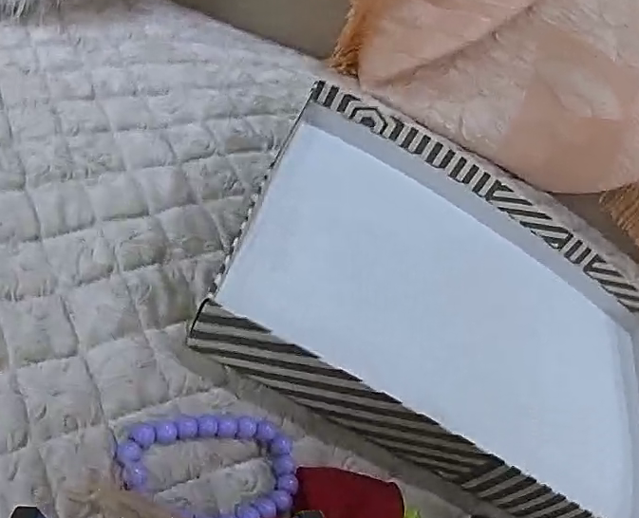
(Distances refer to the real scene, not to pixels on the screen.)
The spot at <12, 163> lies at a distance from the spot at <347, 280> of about 7.7 inches.
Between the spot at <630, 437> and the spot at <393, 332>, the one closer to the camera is the spot at <393, 332>.
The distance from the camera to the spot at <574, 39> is 18.0 inches.
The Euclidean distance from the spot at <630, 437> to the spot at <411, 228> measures 8.5 inches.
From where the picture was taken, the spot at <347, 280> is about 12.8 inches away.
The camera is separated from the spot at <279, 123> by 16.0 inches.
